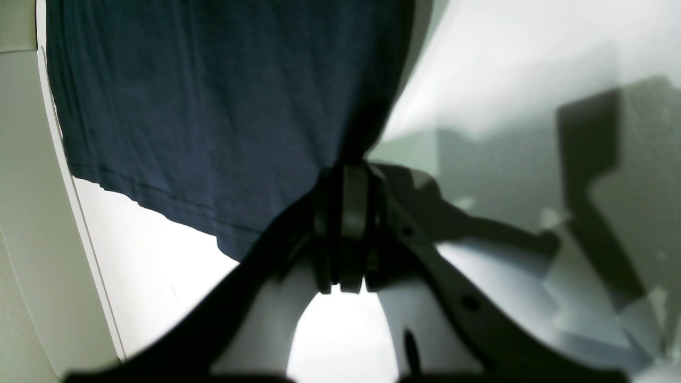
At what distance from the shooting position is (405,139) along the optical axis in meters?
0.108

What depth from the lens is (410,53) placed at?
0.096m
